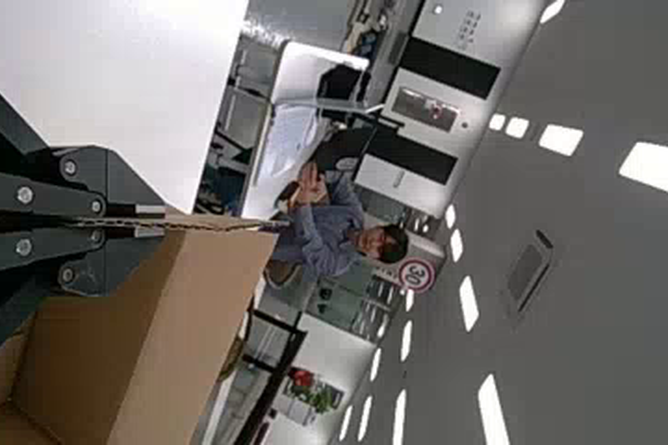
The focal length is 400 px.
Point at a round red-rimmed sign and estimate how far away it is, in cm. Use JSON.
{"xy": [416, 271], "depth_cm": 496.1}
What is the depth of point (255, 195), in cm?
117.6
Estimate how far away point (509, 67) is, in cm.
928.5
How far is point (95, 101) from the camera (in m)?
0.329
